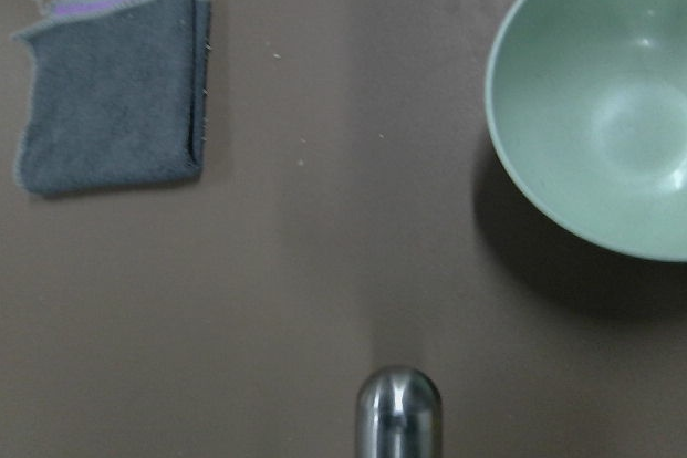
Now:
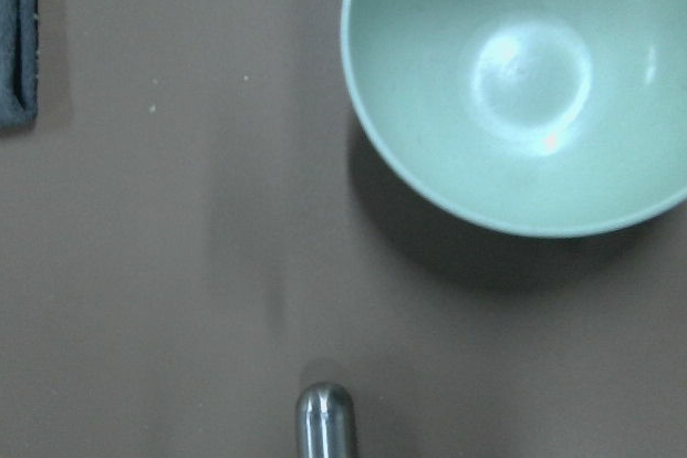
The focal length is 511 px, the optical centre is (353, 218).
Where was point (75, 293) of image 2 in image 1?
[229, 321]
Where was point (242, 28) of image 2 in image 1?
[378, 96]
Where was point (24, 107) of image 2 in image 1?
[195, 163]
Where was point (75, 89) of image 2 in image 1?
[235, 148]
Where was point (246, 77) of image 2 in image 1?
[381, 136]
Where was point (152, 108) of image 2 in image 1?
[300, 163]
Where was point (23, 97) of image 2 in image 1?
[194, 155]
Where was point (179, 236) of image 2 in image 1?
[322, 271]
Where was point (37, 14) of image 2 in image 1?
[205, 90]
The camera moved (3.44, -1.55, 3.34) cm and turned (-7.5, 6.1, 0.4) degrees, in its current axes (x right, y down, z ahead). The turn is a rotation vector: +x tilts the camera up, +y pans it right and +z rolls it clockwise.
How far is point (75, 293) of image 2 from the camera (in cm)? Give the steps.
Match in image 1: (229, 321)
Lens distortion: small
Corrected for the turn = (229, 321) rotated by (7.5, -6.1, -0.4) degrees = (173, 256)
Shift in x = 173 − 75 = 98 px
Pixels from centre = 173 − 353 = -180 px
Depth = (focal length × move right − pixels from centre × move ahead) ÷ shift = (511 × 3.44 − (-180) × 3.34) ÷ 98 = (1757.84 − (-601.2)) ÷ 98 = 2359.04 ÷ 98 = 24.1 cm
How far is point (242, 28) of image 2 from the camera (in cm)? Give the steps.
Match in image 1: (378, 96)
Lens distortion: small
Corrected for the turn = (378, 96) rotated by (7.5, -6.1, -0.4) degrees = (322, 22)
Shift in x = 322 − 242 = 80 px
Pixels from centre = 322 − 353 = -31 px
Depth = (focal length × move right − pixels from centre × move ahead) ÷ shift = (511 × 3.44 − (-31) × 3.34) ÷ 80 = (1757.84 − (-103.54)) ÷ 80 = 1861.38 ÷ 80 = 23.3 cm
